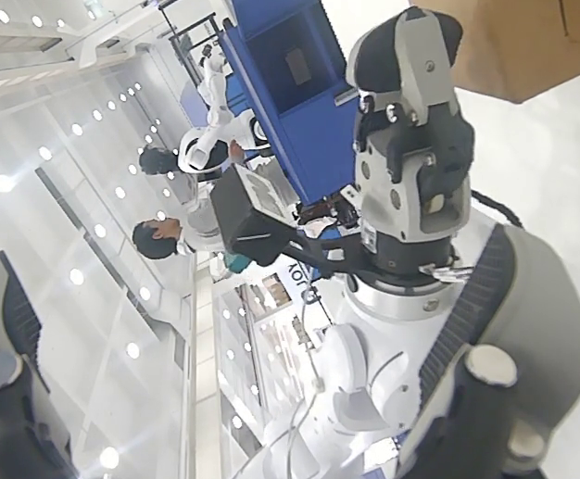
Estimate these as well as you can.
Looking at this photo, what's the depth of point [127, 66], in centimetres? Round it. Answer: 687 centimetres
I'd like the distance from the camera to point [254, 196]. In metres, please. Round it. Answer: 0.27 metres
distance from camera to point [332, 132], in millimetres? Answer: 1455 millimetres
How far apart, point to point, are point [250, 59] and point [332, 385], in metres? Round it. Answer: 1.15 metres
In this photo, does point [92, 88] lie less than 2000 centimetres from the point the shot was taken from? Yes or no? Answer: yes
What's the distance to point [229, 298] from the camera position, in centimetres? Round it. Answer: 707 centimetres
